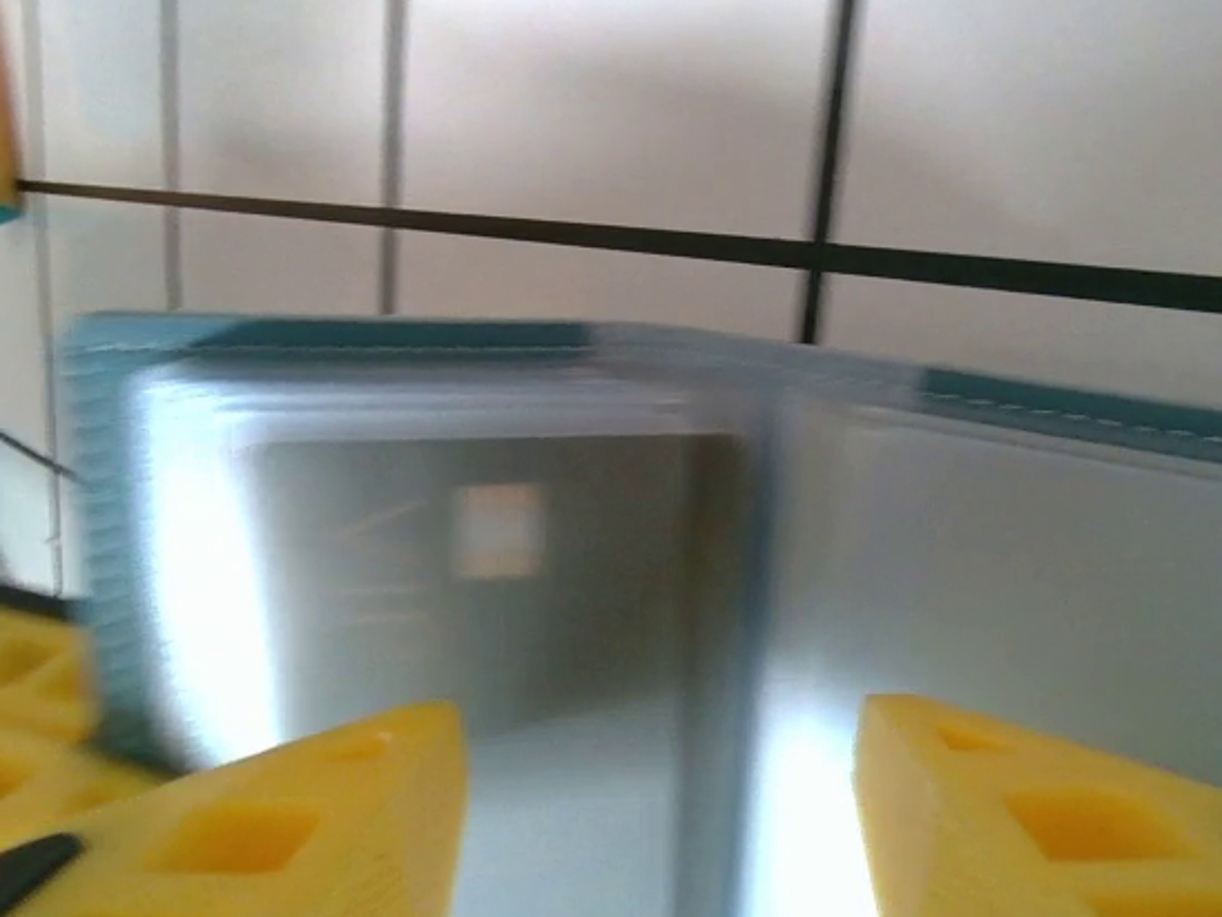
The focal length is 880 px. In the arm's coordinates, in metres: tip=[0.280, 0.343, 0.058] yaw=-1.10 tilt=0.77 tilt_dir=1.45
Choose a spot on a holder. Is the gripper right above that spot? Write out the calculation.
Holder: at (1089, 612)
Where the gripper would land: (852, 638)
Error right in the image ≈ 0.031 m
Error up in the image ≈ 0.009 m
Image right, in the arm's axes = (cos(yaw), sin(yaw)) = (cos(-1.10), sin(-1.10)) = (0.454, -0.891)
Image up, in the arm's axes = (-sin(yaw), cos(yaw)) = (0.891, 0.454)
Move = error right * image right + error up * image up = 0.031 * (0.454, -0.891) + 0.009 * (0.891, 0.454) = (0.022, -0.024) m
New position = tip + move = (0.280, 0.343) + (0.022, -0.024) = (0.302, 0.319) m
Length of the move = sqrt(0.022^2 + (-0.024)^2) = 0.033 m
Lined up (within 0.02 m)? 0.033 >= 0.02, so no
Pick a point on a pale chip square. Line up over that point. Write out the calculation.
Pale chip square: at (487, 534)
Where the gripper would land: (852, 638)
Error right in the image ≈ -0.017 m
Error up in the image ≈ 0.022 m
Image right, in the arm's axes = (cos(yaw), sin(yaw)) = (cos(-1.10), sin(-1.10)) = (0.454, -0.891)
Image up, in the arm's axes = (-sin(yaw), cos(yaw)) = (0.891, 0.454)
Move = error right * image right + error up * image up = -0.017 * (0.454, -0.891) + 0.022 * (0.891, 0.454) = (0.012, 0.025) m
New position = tip + move = (0.280, 0.343) + (0.012, 0.025) = (0.292, 0.368) m
Length of the move = sqrt(0.012^2 + 0.025^2) = 0.028 m
Lined up before moving (within 0.02 m)? 0.028 >= 0.02, so no
